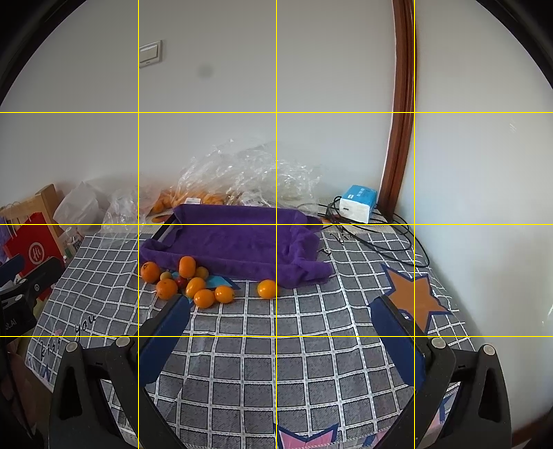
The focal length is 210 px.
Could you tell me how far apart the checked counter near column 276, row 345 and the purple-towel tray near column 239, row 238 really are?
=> 268 mm
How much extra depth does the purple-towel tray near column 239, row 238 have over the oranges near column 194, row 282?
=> 139 mm
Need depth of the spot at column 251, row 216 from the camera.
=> 539 mm
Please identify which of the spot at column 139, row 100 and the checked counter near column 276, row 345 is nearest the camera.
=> the checked counter near column 276, row 345
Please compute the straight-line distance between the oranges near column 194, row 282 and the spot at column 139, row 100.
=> 615 mm
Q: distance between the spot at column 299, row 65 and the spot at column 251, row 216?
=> 466 mm
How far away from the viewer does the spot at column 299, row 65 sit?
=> 469 mm
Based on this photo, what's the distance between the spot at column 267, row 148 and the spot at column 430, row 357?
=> 641 mm
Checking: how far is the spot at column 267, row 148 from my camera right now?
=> 607 mm
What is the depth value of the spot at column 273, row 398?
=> 215 mm
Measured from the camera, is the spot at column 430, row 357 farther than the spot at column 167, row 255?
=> no
